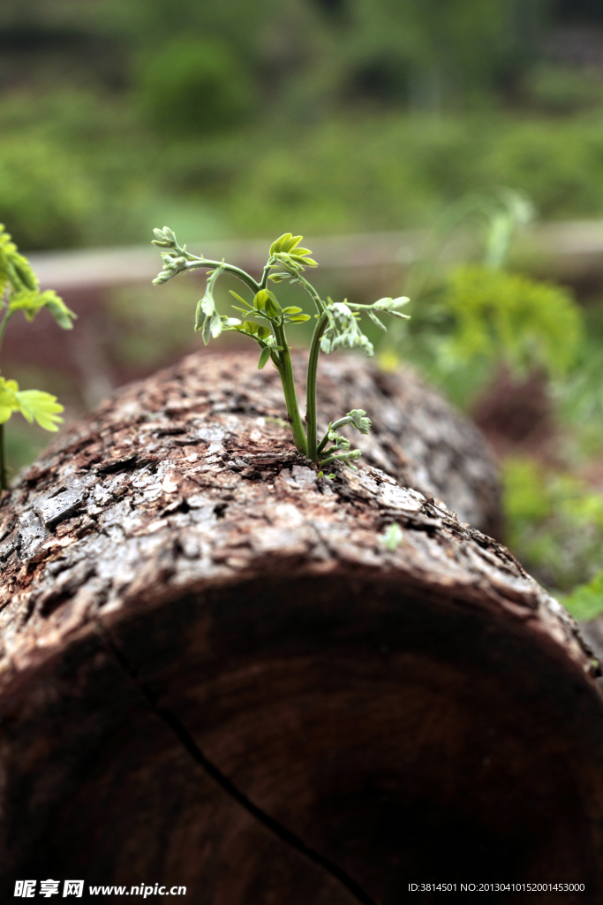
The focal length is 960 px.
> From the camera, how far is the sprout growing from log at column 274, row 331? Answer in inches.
Around 16.4 in.
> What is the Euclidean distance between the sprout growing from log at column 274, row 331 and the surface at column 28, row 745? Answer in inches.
Around 7.6 in.
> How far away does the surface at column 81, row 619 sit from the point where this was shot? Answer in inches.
Around 14.1 in.
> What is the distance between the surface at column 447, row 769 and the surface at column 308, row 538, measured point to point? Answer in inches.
Around 4.6 in.
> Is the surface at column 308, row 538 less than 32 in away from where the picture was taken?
Yes.
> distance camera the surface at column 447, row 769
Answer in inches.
Around 15.7 in.
